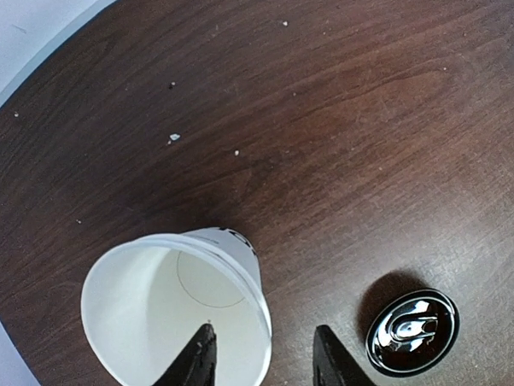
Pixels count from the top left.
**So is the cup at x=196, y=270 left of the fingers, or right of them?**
left

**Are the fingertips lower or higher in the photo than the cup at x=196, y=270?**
lower

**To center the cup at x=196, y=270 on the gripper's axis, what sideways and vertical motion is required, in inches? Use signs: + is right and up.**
-2.1, -2.4

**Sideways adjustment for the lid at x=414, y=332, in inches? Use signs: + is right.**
5.4

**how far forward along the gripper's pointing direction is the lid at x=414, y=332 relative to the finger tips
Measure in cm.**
8.0

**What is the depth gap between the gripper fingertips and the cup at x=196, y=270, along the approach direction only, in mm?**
109

